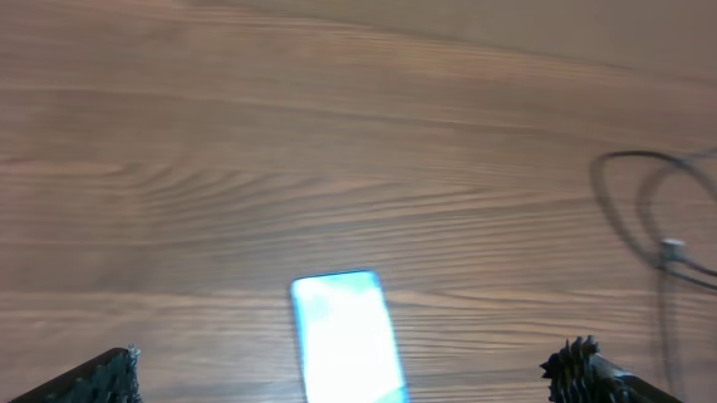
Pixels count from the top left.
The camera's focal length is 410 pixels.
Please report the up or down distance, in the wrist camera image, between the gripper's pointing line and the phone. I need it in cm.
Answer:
down 18.2cm
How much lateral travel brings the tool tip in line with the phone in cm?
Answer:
right 1.8cm
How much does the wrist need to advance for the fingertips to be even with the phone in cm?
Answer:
15.6cm
